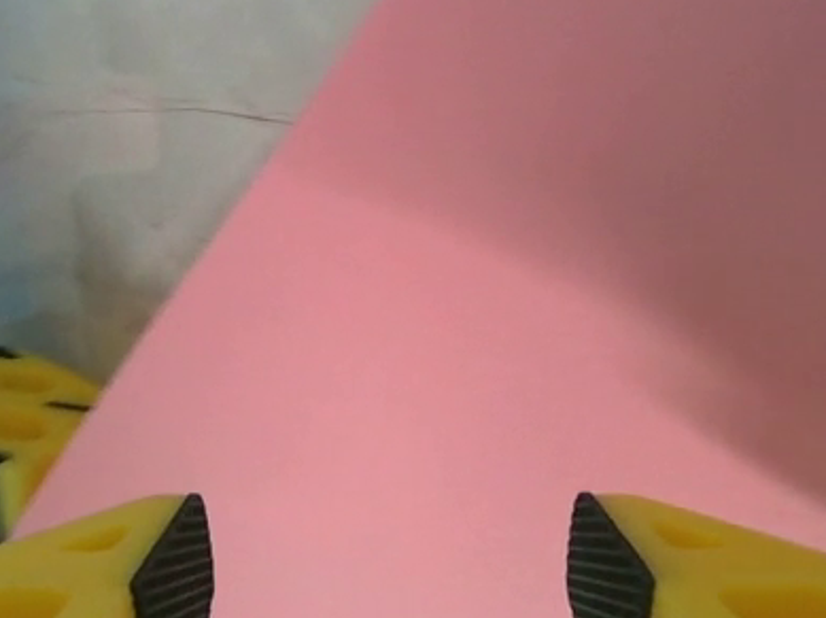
> does the pink sheet located at (667,198) fall within 1.2 inches of gripper tips
Yes or no?
No.
